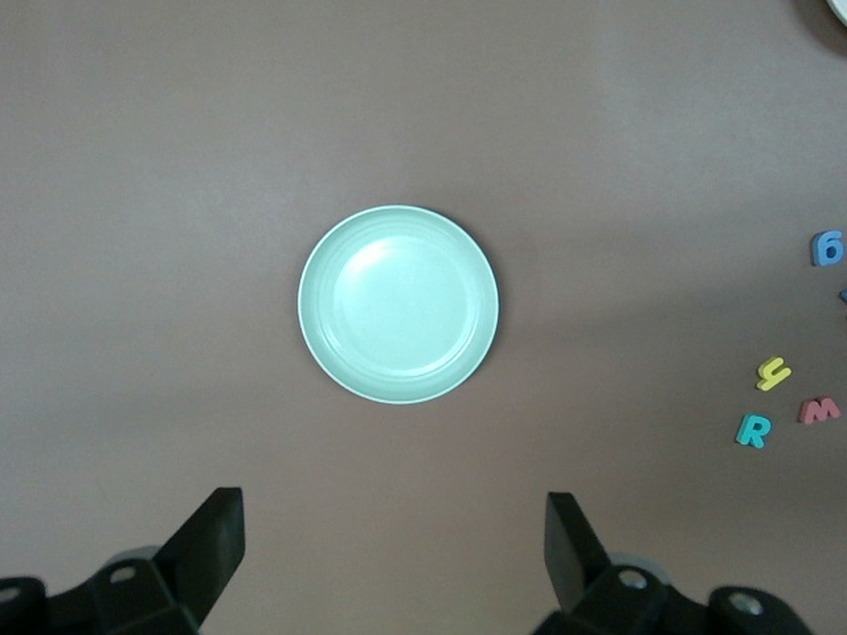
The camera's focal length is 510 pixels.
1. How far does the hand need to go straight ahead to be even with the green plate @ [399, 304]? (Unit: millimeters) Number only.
372
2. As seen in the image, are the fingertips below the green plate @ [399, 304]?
yes
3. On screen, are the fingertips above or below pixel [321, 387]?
below
